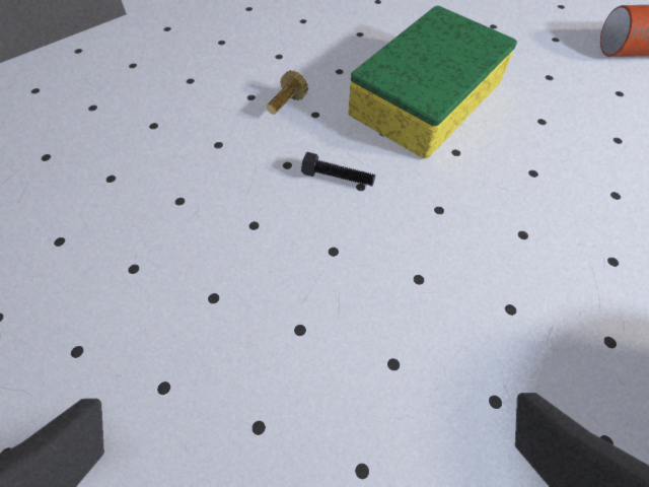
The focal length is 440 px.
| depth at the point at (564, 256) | 9.1 inches |
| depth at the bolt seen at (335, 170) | 9.9 inches |
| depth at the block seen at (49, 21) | 12.4 inches |
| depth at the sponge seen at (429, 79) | 10.0 inches |
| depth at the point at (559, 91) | 11.8 inches |
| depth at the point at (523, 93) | 11.7 inches |
